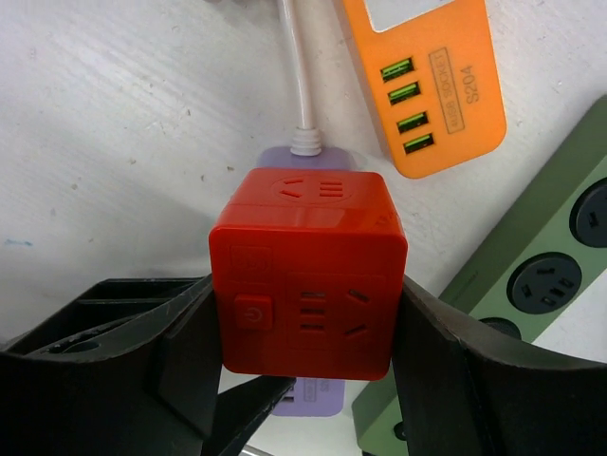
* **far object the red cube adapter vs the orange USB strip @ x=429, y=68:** the orange USB strip
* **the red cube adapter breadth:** 2.3 inches
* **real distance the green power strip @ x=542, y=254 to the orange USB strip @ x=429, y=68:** 4.2 inches
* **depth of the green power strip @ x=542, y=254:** 7.2 inches
